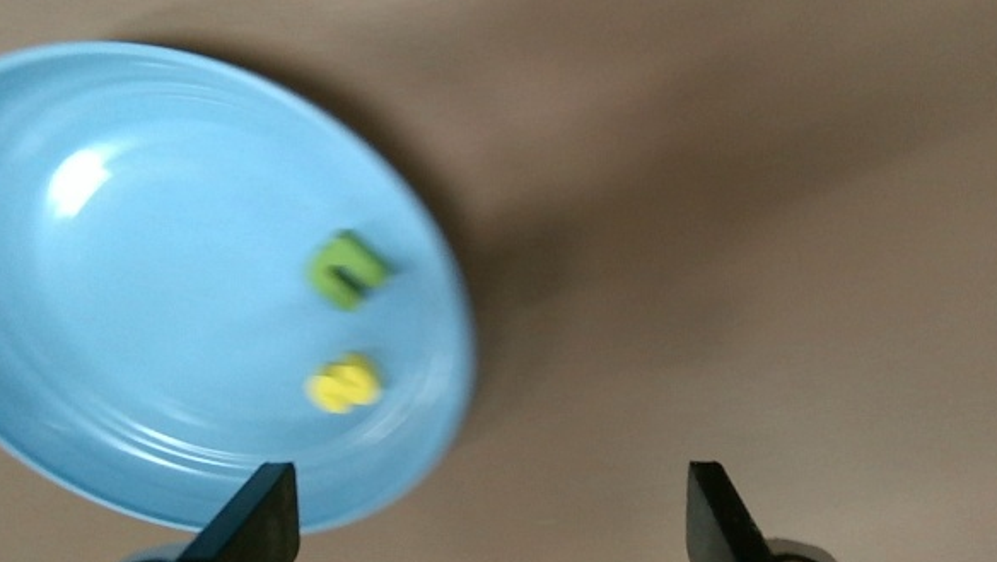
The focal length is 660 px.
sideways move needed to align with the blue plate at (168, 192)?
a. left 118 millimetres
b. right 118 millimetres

a.

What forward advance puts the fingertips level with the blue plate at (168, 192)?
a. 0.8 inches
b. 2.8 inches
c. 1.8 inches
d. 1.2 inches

b.

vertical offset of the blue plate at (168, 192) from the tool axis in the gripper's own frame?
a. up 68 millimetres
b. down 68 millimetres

a.

